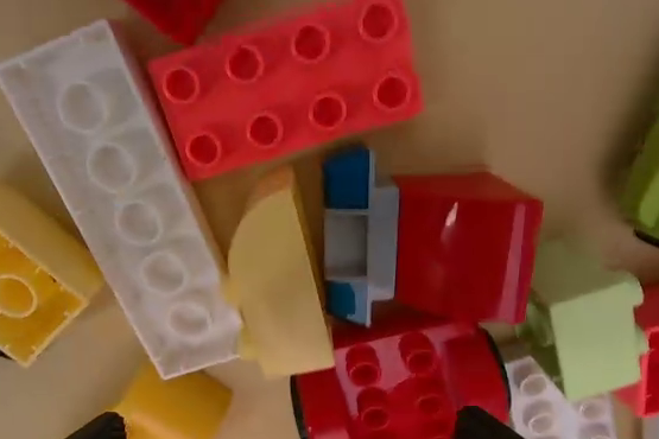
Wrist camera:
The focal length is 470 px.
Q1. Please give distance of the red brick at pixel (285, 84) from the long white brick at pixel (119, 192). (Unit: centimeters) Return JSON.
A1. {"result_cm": 5}

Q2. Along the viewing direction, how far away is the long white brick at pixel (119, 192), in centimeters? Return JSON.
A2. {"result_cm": 13}

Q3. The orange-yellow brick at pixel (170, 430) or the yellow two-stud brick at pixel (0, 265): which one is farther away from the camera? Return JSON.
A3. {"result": "orange-yellow brick"}

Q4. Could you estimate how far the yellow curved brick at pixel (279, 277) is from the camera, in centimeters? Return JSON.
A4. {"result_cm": 12}

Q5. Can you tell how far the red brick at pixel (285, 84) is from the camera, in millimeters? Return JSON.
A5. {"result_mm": 116}

